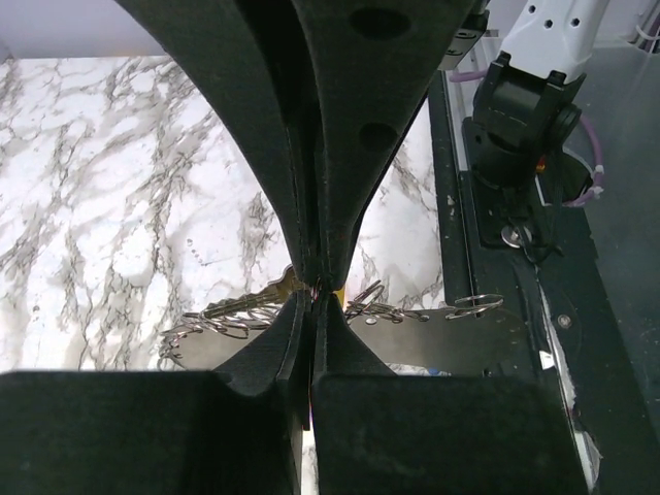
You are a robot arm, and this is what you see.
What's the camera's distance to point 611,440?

32 centimetres

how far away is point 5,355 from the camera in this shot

39 centimetres

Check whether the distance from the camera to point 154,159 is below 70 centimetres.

Yes

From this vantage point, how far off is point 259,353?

9 centimetres

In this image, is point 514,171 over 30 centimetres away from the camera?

Yes

